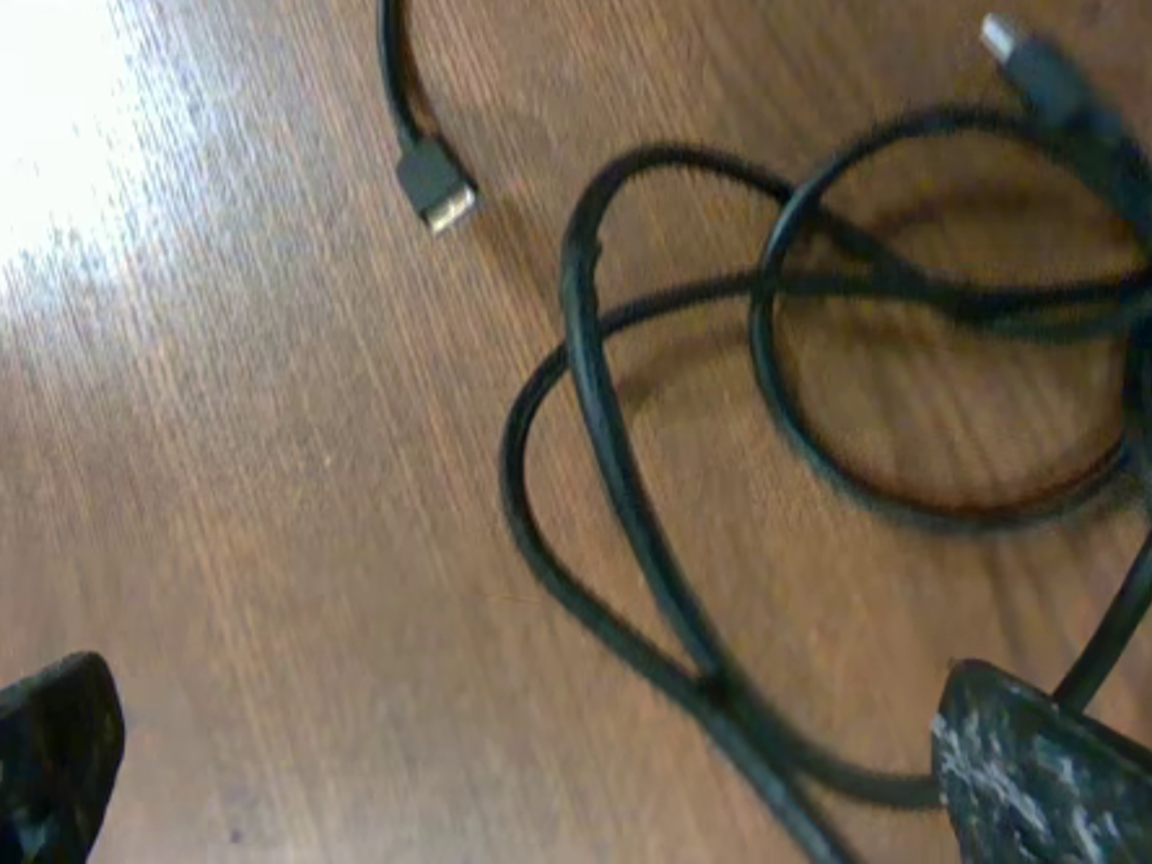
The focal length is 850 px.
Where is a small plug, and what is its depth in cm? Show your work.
Pixel: (439, 188)
Edge pixels: (410, 149), (460, 219)
Size in the image = √((460 − 410)² + (219 − 149)²) = 86 px
Actual size ≈ 2.2 cm
Depth = focal length × actual size ÷ size in the image = 850 × 2.2 ÷ 86 = 21.7 cm
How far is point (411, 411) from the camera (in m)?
0.22
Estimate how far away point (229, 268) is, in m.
0.23
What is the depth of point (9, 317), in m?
0.23
